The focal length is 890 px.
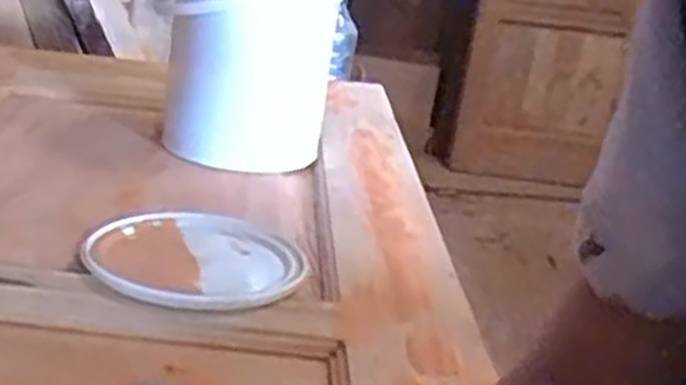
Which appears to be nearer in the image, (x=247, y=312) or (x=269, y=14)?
(x=247, y=312)

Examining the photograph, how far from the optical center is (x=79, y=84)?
46.66 inches

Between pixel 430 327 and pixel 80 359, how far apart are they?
25.7cm

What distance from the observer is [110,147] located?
3.209 ft

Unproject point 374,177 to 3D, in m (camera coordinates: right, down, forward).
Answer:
(0.030, -0.015, 0.971)

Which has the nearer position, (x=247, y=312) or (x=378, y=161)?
(x=247, y=312)

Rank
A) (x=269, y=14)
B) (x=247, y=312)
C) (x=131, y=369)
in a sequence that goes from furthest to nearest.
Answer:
(x=269, y=14)
(x=247, y=312)
(x=131, y=369)

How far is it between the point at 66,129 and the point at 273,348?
54.5 cm

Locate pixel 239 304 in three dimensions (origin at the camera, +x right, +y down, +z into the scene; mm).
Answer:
(-76, 81, 636)

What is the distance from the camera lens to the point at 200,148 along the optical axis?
0.96 m

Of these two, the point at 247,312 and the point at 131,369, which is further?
the point at 247,312

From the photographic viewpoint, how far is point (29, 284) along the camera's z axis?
2.070ft

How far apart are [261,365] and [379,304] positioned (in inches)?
4.98

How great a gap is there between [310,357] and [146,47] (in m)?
1.40

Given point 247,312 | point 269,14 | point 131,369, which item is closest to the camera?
point 131,369

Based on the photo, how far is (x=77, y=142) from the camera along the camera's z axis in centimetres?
99.6

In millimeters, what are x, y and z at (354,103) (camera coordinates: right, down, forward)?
(11, -124, 1280)

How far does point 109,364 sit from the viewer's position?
557 millimetres

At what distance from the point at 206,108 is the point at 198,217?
0.644ft

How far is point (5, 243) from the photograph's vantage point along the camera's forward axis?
2.305ft

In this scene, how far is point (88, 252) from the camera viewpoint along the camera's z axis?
2.197 ft

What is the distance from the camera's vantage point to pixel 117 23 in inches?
74.04

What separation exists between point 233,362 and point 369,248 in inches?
9.62
